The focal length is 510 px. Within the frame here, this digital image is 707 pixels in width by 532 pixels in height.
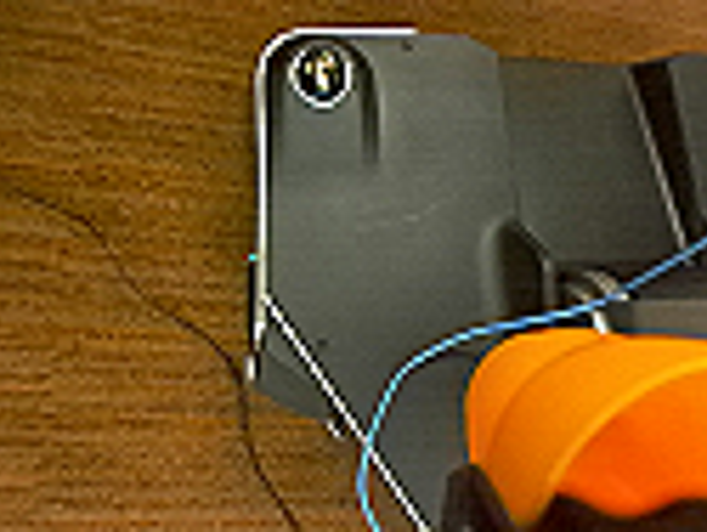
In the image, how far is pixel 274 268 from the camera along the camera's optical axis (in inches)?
16.37

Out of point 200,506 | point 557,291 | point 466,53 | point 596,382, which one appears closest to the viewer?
point 596,382

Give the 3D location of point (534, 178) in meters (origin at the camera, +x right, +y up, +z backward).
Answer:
(0.186, 0.090, -0.513)

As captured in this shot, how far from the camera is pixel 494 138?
1.538ft

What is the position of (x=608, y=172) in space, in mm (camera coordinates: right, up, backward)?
(271, 99, -525)

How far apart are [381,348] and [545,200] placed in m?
0.24

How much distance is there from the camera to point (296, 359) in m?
0.41

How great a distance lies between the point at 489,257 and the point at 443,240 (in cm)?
4.2

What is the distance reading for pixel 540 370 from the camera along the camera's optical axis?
154 millimetres

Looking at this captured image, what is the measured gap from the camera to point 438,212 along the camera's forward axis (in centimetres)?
44.3

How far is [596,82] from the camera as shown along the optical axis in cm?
54.8

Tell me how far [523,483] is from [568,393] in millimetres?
27

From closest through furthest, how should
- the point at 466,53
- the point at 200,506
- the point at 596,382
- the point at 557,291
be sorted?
the point at 596,382 → the point at 557,291 → the point at 466,53 → the point at 200,506

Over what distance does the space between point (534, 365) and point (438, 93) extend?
1.204 ft

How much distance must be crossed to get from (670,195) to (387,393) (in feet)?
1.23

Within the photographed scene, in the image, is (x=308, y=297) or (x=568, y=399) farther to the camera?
(x=308, y=297)

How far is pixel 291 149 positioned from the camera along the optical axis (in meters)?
0.45

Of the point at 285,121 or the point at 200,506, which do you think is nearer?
the point at 285,121

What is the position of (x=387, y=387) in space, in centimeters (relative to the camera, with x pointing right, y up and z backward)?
(2.7, -9.6, -40.3)

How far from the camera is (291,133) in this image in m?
0.45

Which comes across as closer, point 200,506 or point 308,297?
point 308,297

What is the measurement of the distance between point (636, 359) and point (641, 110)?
521 millimetres

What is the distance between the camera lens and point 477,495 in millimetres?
113
